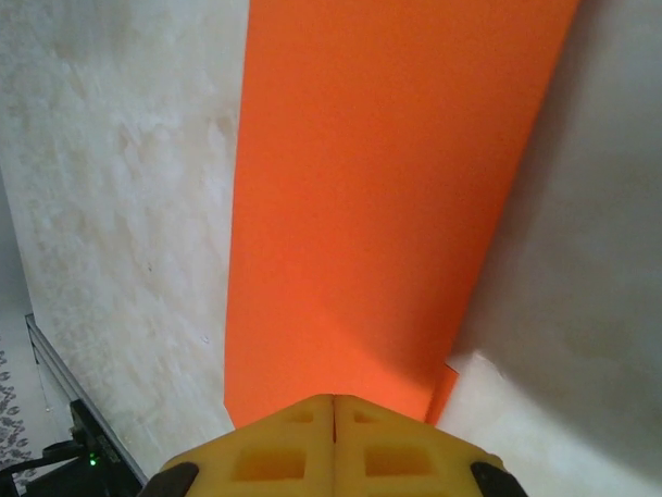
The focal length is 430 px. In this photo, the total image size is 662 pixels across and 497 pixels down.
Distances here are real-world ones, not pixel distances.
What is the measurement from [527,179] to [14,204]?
548 millimetres

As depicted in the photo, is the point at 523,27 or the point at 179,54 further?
the point at 179,54

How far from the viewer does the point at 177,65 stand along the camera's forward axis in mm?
167

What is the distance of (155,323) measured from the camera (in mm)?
244

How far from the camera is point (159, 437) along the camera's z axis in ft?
0.945

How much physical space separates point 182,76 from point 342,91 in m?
0.086

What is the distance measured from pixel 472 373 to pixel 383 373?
27 mm

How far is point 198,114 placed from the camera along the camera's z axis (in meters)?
0.164

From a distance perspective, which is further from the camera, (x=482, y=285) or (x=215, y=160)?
(x=215, y=160)

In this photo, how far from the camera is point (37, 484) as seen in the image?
0.359m

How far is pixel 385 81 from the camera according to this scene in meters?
0.101

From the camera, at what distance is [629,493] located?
83 millimetres

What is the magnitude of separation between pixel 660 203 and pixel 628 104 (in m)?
0.017

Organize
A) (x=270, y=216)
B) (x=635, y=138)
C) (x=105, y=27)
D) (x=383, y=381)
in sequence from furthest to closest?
(x=105, y=27) → (x=270, y=216) → (x=383, y=381) → (x=635, y=138)

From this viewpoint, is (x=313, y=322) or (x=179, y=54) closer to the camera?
(x=313, y=322)

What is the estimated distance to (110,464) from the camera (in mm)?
384

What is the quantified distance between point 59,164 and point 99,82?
0.119 meters

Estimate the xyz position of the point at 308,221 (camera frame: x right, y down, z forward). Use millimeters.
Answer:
(-7, -8, 132)

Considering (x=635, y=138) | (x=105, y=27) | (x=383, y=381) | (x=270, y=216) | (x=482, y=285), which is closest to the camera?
(x=635, y=138)

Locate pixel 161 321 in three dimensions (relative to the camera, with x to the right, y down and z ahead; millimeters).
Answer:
(-95, 41, 238)

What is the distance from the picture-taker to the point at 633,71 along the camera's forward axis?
69mm

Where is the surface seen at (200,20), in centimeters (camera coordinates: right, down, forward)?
(-4.6, -8.0, 15.0)

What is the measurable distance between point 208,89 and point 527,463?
0.499ft
